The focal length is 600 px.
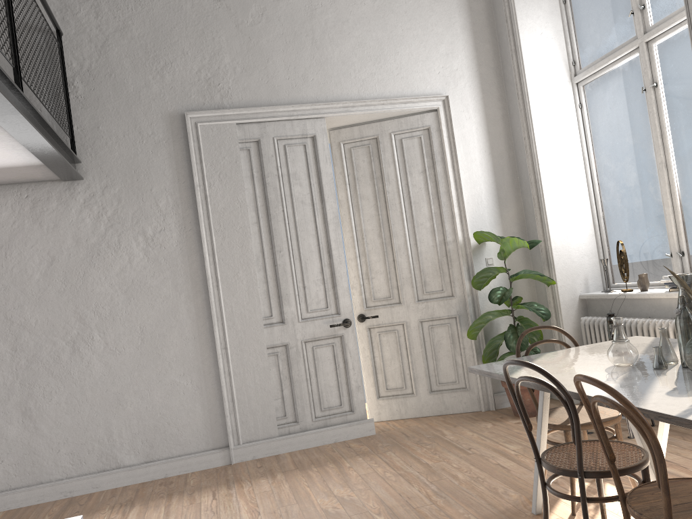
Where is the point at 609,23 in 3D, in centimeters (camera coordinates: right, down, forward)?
(219, -201, 499)

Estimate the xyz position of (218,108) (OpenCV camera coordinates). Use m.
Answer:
(-1.08, -1.33, 5.09)

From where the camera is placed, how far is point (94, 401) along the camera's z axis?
4.72 meters

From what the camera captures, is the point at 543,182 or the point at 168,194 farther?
the point at 543,182

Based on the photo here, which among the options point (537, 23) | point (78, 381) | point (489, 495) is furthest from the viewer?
point (537, 23)

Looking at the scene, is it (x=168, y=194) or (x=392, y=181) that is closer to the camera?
(x=168, y=194)

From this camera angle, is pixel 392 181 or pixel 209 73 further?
pixel 392 181

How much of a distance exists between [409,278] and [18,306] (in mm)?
3280

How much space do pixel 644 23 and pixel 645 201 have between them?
136 cm

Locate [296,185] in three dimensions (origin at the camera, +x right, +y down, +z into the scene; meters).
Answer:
(-0.43, -0.69, 5.25)

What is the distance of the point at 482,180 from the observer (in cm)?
562

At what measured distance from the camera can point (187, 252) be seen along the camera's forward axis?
4.95 meters

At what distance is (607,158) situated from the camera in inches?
206

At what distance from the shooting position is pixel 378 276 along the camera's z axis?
5.67 meters

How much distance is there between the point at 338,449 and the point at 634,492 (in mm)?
3027

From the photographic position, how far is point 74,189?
15.7 ft

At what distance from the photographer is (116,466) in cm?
472

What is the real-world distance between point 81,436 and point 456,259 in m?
3.49

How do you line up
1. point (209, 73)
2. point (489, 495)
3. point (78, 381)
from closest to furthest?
point (489, 495) < point (78, 381) < point (209, 73)

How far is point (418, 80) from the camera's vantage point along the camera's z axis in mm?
5533

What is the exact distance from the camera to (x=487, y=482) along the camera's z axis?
3.69m

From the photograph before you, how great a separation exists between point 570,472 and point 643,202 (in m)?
3.17

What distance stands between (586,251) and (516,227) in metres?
0.65
